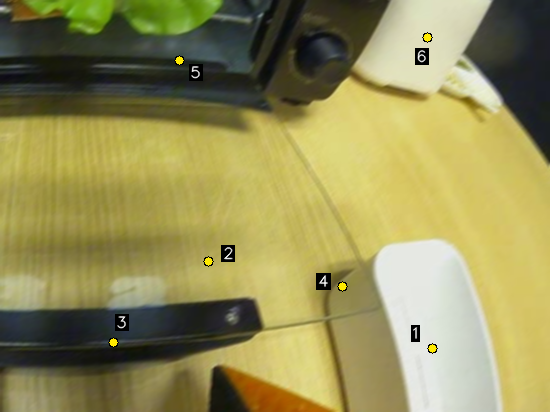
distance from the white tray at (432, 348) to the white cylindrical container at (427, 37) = 30 centimetres.
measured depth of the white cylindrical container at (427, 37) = 34 centimetres.
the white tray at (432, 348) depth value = 18 centimetres.
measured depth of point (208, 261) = 20 centimetres.
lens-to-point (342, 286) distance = 20 centimetres.
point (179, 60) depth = 24 centimetres.
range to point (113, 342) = 11 centimetres.
